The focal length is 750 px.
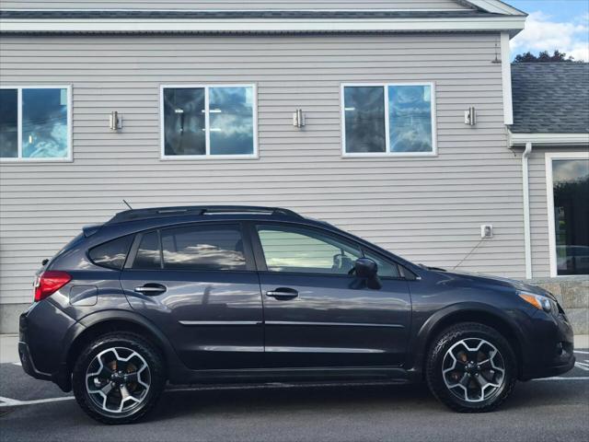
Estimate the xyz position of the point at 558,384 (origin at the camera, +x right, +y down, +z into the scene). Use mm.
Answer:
(2590, 1604, 7395)

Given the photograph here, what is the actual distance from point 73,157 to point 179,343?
7268 millimetres

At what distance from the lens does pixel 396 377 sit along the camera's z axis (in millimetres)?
6004

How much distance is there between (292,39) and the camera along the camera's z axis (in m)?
12.6

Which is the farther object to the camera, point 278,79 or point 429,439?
point 278,79

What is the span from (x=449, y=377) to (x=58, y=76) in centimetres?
898

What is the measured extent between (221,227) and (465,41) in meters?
8.10

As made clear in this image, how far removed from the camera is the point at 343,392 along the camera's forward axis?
279 inches

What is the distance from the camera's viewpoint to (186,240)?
6141 mm

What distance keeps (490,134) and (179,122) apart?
5.23m

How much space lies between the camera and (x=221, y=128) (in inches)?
491

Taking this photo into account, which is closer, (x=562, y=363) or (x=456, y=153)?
(x=562, y=363)

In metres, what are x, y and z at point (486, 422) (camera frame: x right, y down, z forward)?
(1.48, 1.55, 5.82)

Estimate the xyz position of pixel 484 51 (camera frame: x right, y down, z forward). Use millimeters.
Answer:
(3232, -2888, 12805)

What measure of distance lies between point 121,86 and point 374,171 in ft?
14.5

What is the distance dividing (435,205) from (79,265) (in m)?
7.79

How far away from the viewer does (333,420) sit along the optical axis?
600 cm

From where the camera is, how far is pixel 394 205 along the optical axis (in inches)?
494

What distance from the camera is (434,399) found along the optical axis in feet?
21.9

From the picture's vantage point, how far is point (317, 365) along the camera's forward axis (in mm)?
5965

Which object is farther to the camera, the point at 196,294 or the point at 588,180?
the point at 588,180
